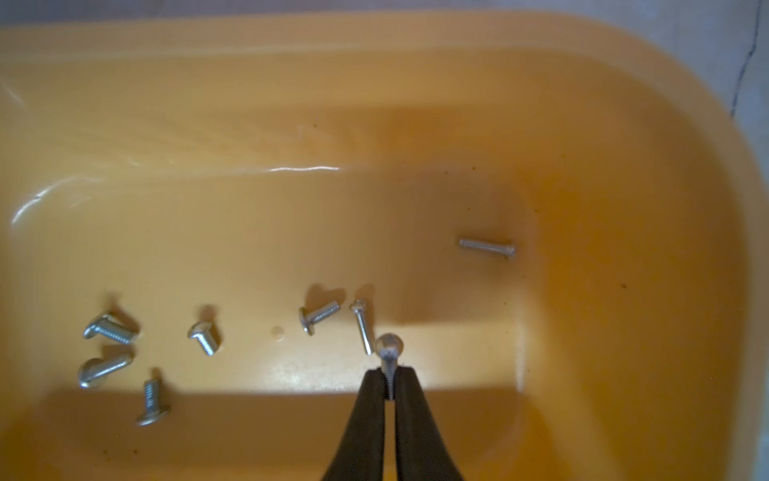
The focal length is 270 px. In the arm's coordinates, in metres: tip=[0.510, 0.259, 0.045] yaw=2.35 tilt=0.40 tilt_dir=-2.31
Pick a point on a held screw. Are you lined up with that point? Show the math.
Held screw: at (390, 345)
Spot straight below the gripper: (388, 362)
Error right in the picture ~ 0.001 m
Error up in the picture ~ 0.005 m
Picture right, in the arm's axes = (cos(yaw), sin(yaw)) = (cos(2.35), sin(2.35)) = (-0.703, 0.711)
Picture up, in the arm's axes = (-sin(yaw), cos(yaw)) = (-0.711, -0.703)
Move = error right * picture right + error up * picture up = 0.001 * (-0.703, 0.711) + 0.005 * (-0.711, -0.703) = (-0.004, -0.003) m
New position = tip + move = (0.510, 0.259) + (-0.004, -0.003) = (0.506, 0.256) m
Length of the move = sqrt((-0.004)**2 + (-0.003)**2) = 0.005 m
Lined up (within 0.02 m)? 0.005 < 0.02, so yes
